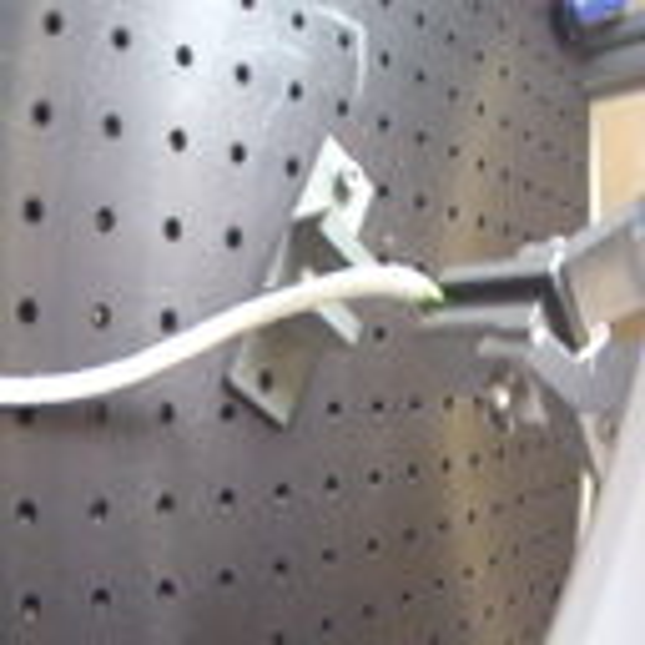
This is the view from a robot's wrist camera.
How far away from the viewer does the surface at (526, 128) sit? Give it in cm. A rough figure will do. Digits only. 31
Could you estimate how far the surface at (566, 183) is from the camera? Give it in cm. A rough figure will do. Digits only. 34
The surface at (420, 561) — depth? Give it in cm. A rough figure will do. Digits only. 26
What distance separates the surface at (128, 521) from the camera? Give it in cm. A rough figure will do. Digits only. 17
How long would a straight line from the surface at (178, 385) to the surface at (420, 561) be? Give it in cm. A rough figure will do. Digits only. 15
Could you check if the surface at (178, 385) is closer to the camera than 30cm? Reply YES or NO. YES
